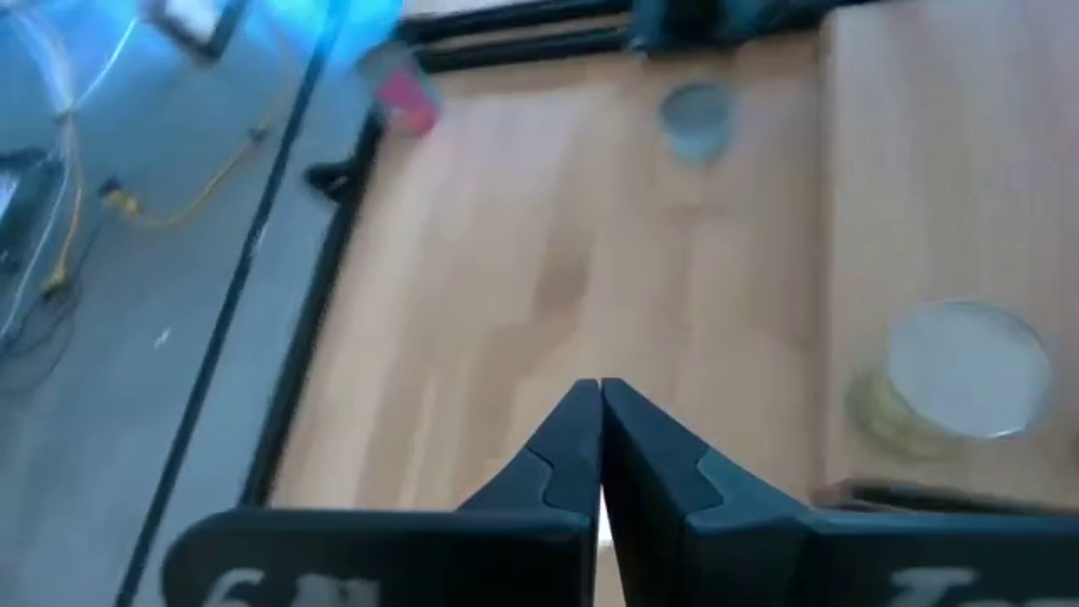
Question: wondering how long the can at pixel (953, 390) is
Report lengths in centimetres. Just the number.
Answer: 11.6

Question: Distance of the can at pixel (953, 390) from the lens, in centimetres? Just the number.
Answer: 25.7

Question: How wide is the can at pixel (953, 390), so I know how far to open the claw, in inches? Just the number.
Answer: 2.7

